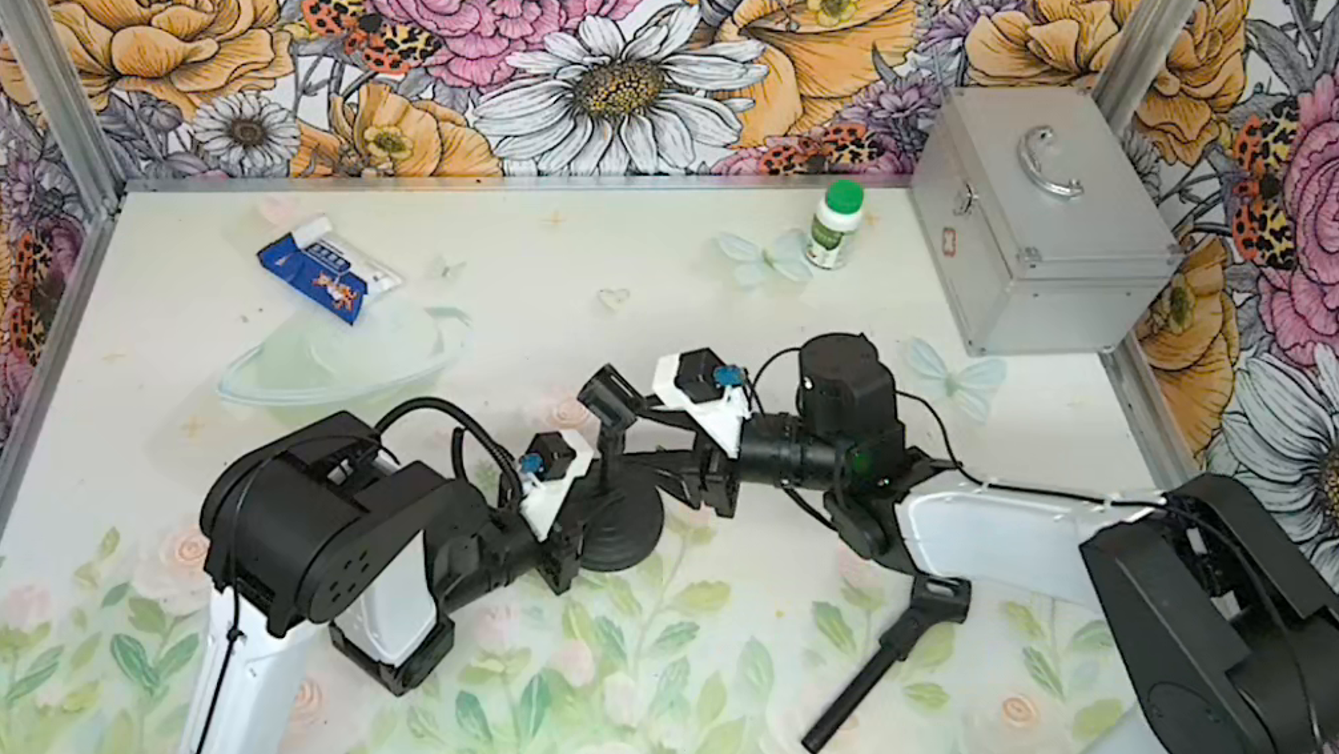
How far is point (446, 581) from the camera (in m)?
0.789
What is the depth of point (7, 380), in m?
1.065
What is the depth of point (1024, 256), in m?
0.967
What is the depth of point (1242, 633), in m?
0.489
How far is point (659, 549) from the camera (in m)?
0.936
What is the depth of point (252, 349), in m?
1.082
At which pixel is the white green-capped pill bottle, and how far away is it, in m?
(839, 212), 1.096 m
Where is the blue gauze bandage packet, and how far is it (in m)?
(344, 281), 1.097 m
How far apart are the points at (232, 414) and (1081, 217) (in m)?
0.875
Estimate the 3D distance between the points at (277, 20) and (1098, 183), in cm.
87.3
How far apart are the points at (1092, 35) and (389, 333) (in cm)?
84.2
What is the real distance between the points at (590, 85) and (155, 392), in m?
0.580
